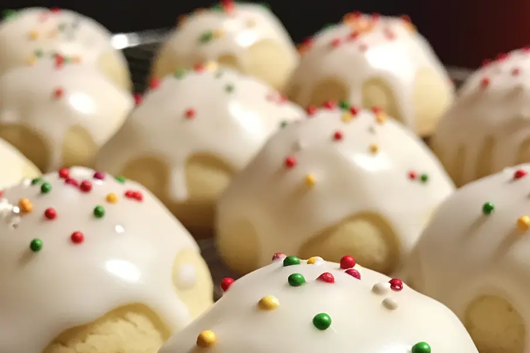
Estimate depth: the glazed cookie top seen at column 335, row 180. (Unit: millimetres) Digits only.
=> 211
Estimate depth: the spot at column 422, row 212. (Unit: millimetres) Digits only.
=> 215
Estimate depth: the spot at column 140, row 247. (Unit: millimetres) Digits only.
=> 191
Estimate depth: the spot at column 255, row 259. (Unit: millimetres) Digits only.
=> 220
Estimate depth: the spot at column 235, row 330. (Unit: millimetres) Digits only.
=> 156
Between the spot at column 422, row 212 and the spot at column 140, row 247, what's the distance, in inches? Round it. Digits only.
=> 2
